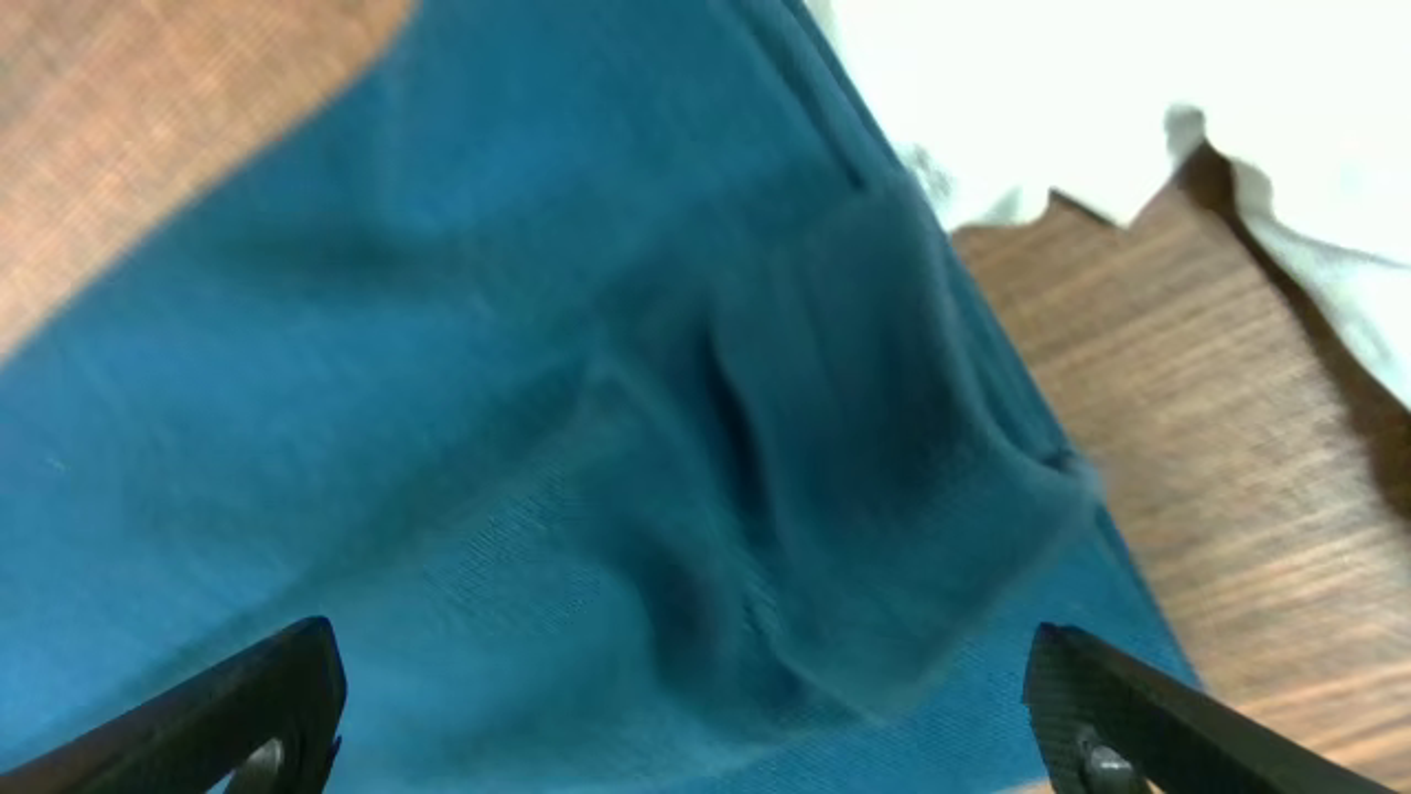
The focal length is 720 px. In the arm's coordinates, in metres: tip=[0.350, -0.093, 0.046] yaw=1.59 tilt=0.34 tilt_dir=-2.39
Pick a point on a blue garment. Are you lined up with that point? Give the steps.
Blue garment: pixel (545, 393)
Spot straight below the gripper: (758, 524)
Gap right in the picture ≈ -0.047 m
Gap up in the picture ≈ 0.024 m
Picture right, in the arm's axes = (cos(yaw), sin(yaw)) = (cos(1.59), sin(1.59)) = (-0.019, 1.000)
Picture up, in the arm's axes = (-sin(yaw), cos(yaw)) = (-1.000, -0.019)
Move = gap right · picture right + gap up · picture up = -0.047 · (-0.019, 1.000) + 0.024 · (-1.000, -0.019) = (-0.023, -0.047) m
Goal = tip + move = (0.350, -0.093) + (-0.023, -0.047) = (0.327, -0.140) m
Length of the move = √((-0.023)² + (-0.047)²) = 0.052 m
Lined up (within 0.02 m)? 0.052 ≥ 0.02, so no
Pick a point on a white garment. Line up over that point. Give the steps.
White garment: pixel (1037, 98)
Spot straight below the gripper: (758, 524)
Gap right in the picture ≈ 0.046 m
Gap up in the picture ≈ 0.079 m
Picture right, in the arm's axes = (cos(yaw), sin(yaw)) = (cos(1.59), sin(1.59)) = (-0.019, 1.000)
Picture up, in the arm's axes = (-sin(yaw), cos(yaw)) = (-1.000, -0.019)
Move = gap right · picture right + gap up · picture up = 0.046 · (-0.019, 1.000) + 0.079 · (-1.000, -0.019) = (-0.080, 0.044) m
Goal = tip + move = (0.350, -0.093) + (-0.080, 0.044) = (0.270, -0.049) m
Length of the move = √((-0.080)² + 0.044²) = 0.091 m
Lined up before moving (within 0.02 m)? 0.091 ≥ 0.02, so no
